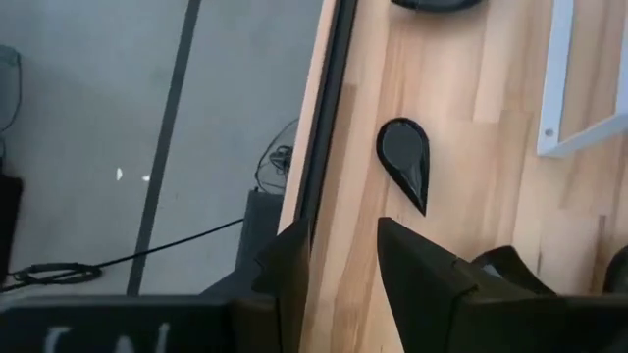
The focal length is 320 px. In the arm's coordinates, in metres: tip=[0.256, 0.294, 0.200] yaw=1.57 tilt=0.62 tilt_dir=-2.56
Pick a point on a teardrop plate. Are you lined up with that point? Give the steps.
Teardrop plate: at (406, 156)
Going straight down, the gripper lands at: (408, 231)
Offset right in the image ≈ 0.003 m
Offset up in the image ≈ 0.070 m
Image right, in the arm's axes = (cos(yaw), sin(yaw)) = (cos(1.57), sin(1.57)) = (0.001, 1.000)
Image up, in the arm's axes = (-sin(yaw), cos(yaw)) = (-1.000, 0.001)
Move = offset right × image right + offset up × image up = 0.003 × (0.001, 1.000) + 0.070 × (-1.000, 0.001) = (-0.070, 0.003) m
Target = tip + move = (0.256, 0.294) + (-0.070, 0.003) = (0.186, 0.297) m
Length of the move = √((-0.070)² + 0.003²) = 0.070 m
Lined up (within 0.02 m)? 0.070 ≥ 0.02, so no
